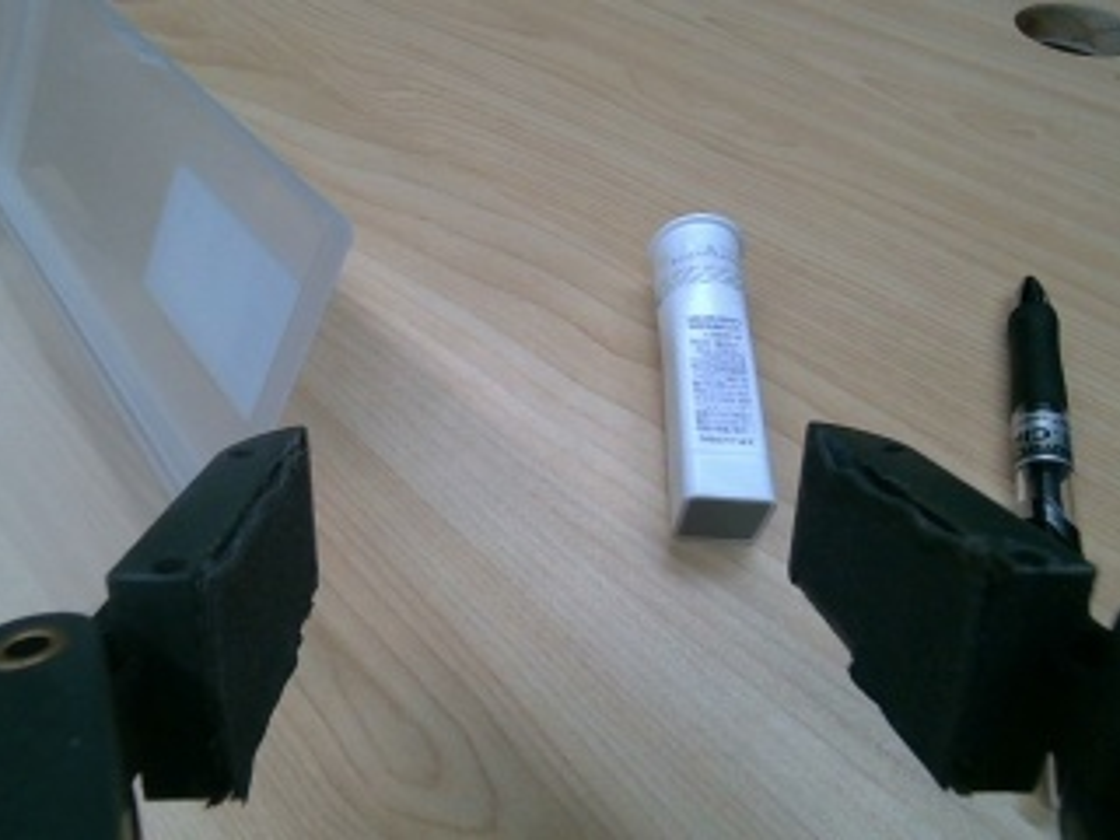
will need to grip the white tube, how wide is it
Roughly 2.2 cm.
Let me check the distance from the white tube at (708, 372) to the black pen at (1037, 411).
Roughly 8.5 cm.
